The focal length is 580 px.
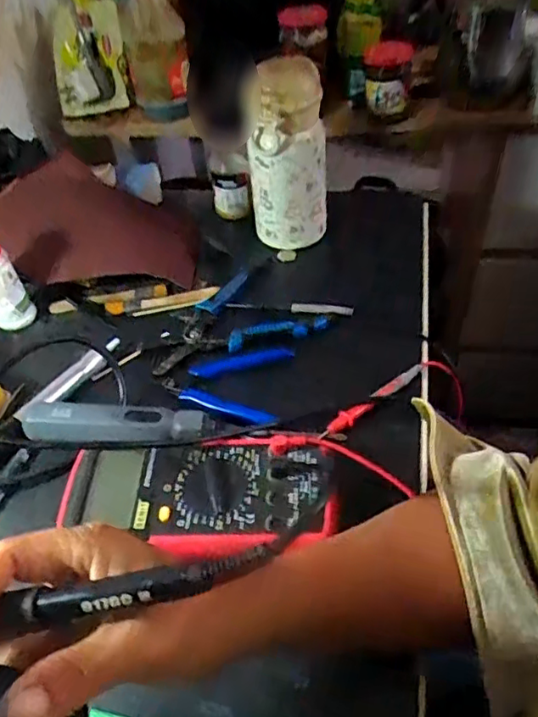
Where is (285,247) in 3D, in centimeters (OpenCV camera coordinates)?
(1.8, -12.4, 63.7)

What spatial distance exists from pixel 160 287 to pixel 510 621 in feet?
1.405

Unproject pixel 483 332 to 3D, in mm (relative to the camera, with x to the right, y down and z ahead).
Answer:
(433, -52, 1163)

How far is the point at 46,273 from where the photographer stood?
592 millimetres

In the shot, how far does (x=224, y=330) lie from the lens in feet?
1.771

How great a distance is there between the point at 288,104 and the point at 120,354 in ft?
0.961

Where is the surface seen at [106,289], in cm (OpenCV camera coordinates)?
(-16.9, -7.2, 59.9)

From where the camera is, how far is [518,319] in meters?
1.146

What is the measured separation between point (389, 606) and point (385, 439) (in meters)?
0.170

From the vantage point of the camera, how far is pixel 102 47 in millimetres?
899

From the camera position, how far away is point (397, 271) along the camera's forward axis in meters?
0.705

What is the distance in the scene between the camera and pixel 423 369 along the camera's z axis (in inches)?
19.54

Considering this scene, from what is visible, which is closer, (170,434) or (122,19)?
(170,434)

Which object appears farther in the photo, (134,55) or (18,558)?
(134,55)

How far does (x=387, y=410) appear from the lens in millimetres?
458

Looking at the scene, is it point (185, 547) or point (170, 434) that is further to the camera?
point (170, 434)

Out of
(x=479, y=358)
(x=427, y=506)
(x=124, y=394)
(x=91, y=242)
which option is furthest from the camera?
(x=479, y=358)

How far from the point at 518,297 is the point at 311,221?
650 millimetres

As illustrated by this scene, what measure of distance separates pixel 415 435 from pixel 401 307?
0.321m

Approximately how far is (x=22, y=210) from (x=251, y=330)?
0.318 m

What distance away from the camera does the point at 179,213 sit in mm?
691

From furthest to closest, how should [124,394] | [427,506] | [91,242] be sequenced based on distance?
[91,242], [124,394], [427,506]

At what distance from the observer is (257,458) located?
1.349 ft
